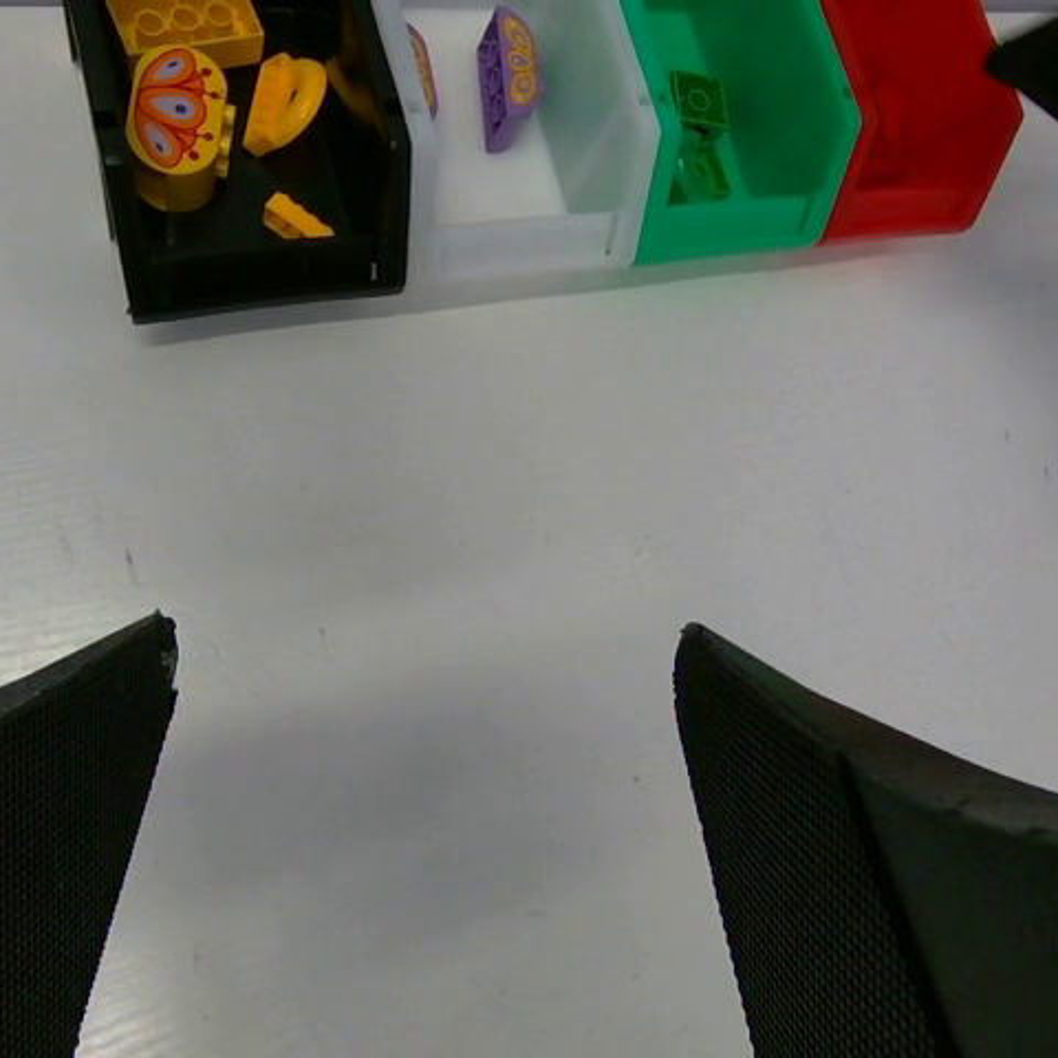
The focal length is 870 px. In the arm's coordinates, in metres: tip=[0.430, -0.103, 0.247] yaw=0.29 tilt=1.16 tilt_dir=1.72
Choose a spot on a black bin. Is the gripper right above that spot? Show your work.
Black bin: pixel (272, 283)
Going straight down, the gripper lands at: (279, 708)
Offset right in the picture ~ -0.019 m
Offset up in the picture ~ 0.176 m
Picture right, in the arm's axes = (cos(yaw), sin(yaw)) = (cos(0.29), sin(0.29)) = (0.958, 0.286)
Picture up, in the arm's axes = (-sin(yaw), cos(yaw)) = (-0.286, 0.958)
Move = offset right * picture right + offset up * picture up = -0.019 * (0.958, 0.286) + 0.176 * (-0.286, 0.958) = (-0.069, 0.163) m
Goal = tip + move = (0.430, -0.103) + (-0.069, 0.163) = (0.361, 0.060) m
Distance to move = sqrt((-0.069)**2 + 0.163**2) = 0.177 m
Lined up (within 0.02 m)? 0.177 >= 0.02, so no
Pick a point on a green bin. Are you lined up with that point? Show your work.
Green bin: pixel (735, 221)
Going straight down, the gripper lands at: (279, 708)
Offset right in the picture ~ 0.210 m
Offset up in the picture ~ 0.249 m
Picture right, in the arm's axes = (cos(yaw), sin(yaw)) = (cos(0.29), sin(0.29)) = (0.958, 0.286)
Picture up, in the arm's axes = (-sin(yaw), cos(yaw)) = (-0.286, 0.958)
Move = offset right * picture right + offset up * picture up = 0.210 * (0.958, 0.286) + 0.249 * (-0.286, 0.958) = (0.130, 0.299) m
Goal = tip + move = (0.430, -0.103) + (0.130, 0.299) = (0.560, 0.196) m
Distance to move = sqrt(0.130**2 + 0.299**2) = 0.326 m
Lined up (within 0.02 m)? 0.326 >= 0.02, so no
